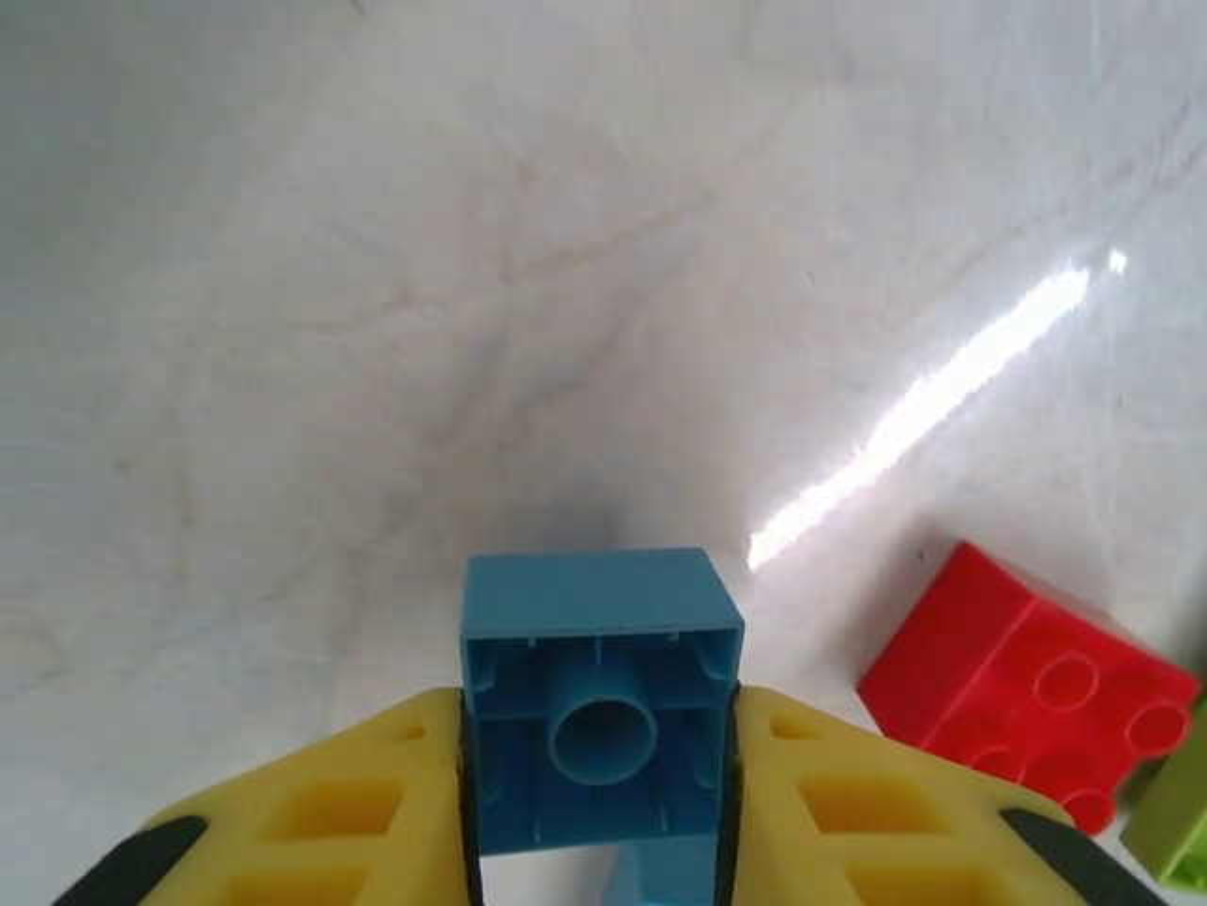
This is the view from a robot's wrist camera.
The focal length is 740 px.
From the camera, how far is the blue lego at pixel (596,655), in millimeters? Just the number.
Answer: 83
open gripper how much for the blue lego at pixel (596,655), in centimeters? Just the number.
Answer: 3.0
